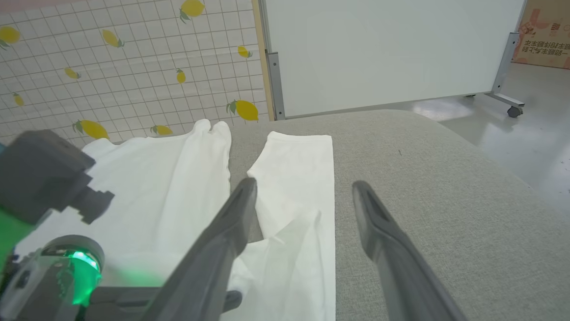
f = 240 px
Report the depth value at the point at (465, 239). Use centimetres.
About 22.0 centimetres
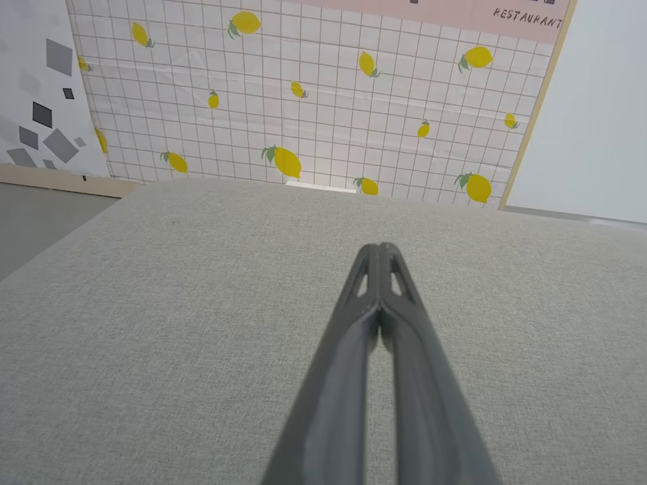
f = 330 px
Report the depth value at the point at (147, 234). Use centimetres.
About 38.4 centimetres
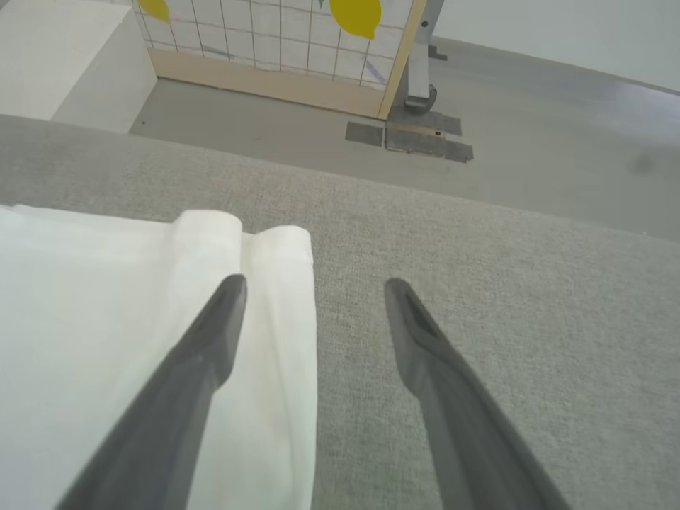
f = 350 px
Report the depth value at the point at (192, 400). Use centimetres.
About 6.7 centimetres
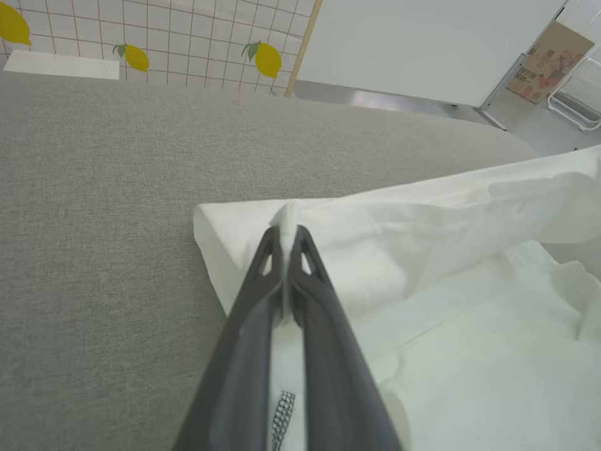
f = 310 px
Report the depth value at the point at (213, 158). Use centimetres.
About 25.2 centimetres
